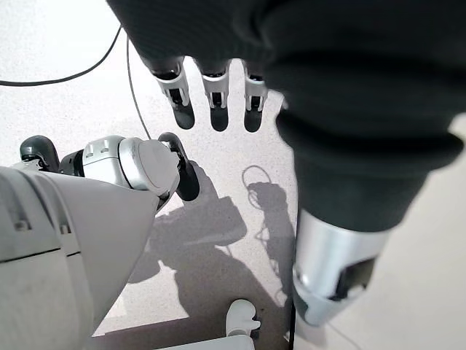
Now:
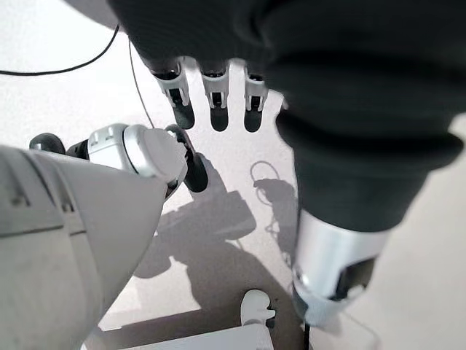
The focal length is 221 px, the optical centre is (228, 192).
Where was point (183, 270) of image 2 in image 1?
[171, 276]
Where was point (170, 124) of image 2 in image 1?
[164, 132]
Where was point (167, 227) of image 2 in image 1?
[156, 234]
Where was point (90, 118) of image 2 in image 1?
[84, 123]
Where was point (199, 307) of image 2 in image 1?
[186, 315]
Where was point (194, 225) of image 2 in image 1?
[183, 232]
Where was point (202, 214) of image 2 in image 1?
[192, 222]
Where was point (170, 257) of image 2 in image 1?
[159, 262]
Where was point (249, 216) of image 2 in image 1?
[239, 223]
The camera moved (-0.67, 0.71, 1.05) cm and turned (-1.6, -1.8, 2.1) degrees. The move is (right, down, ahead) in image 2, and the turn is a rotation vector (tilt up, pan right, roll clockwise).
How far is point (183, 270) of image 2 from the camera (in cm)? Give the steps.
Same point in image 1: (171, 276)
Lens distortion: small
With the camera's turn undone = (171, 276) rotated by (1.6, 1.8, -2.1) degrees = (182, 270)
Disparity in x = 182 - 183 = -1 px, too small to triangulate
Estimated depth: about 70.3 cm
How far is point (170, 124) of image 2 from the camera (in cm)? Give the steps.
Same point in image 1: (164, 132)
Lens distortion: small
With the camera's turn undone = (164, 132) rotated by (1.6, 1.8, -2.1) degrees = (169, 128)
Disparity in y = 128 - 124 = 4 px, too small to triangulate
Estimated depth: about 59.1 cm
